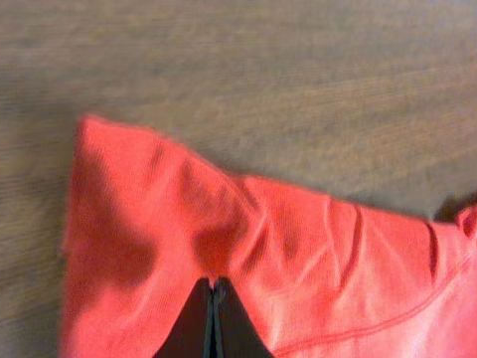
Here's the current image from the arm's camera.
Is the fabric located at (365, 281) still farther away than 20 mm along the line the tool tip is pointing? (Y/N)
Answer: Y
Does the ray from the fingers go within 40 mm of the fabric? (Y/N)
Answer: N
